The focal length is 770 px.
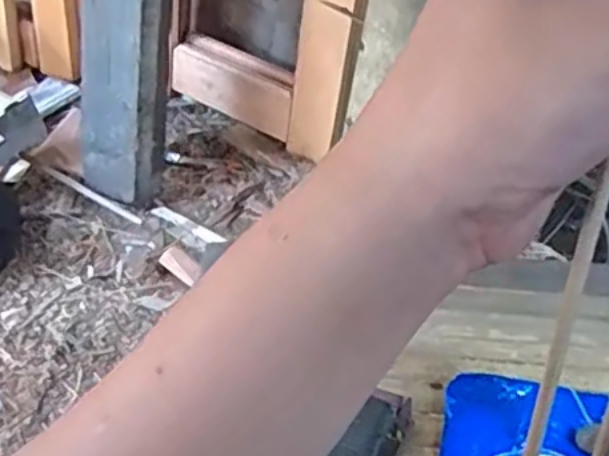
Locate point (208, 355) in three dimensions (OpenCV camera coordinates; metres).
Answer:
(-0.025, 0.034, 0.204)

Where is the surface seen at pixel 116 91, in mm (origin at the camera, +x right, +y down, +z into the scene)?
(-267, -194, 1078)

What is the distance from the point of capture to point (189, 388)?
0.672 ft

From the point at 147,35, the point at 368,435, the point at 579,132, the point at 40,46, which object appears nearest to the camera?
the point at 579,132

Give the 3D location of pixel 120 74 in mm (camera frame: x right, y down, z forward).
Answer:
(-259, -217, 1066)

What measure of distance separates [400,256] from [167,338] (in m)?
0.067

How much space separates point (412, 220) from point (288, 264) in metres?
0.034

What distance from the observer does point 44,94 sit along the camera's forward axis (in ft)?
4.464

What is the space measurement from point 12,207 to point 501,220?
101.3 cm

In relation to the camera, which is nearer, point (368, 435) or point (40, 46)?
point (368, 435)

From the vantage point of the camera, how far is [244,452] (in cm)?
20.9

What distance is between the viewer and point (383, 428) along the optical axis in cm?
45.0

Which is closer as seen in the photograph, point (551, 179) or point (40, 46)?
point (551, 179)

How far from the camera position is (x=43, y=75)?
1.396 metres

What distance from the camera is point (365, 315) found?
207 mm

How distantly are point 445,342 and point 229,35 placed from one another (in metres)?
0.979

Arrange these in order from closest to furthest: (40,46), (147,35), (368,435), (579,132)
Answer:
(579,132) < (368,435) < (147,35) < (40,46)

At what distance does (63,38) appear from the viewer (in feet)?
4.526

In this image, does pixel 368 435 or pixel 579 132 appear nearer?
pixel 579 132

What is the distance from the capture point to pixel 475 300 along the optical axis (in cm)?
54.2

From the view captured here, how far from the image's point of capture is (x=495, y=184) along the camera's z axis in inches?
7.61

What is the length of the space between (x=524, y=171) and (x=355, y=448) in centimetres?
27.6
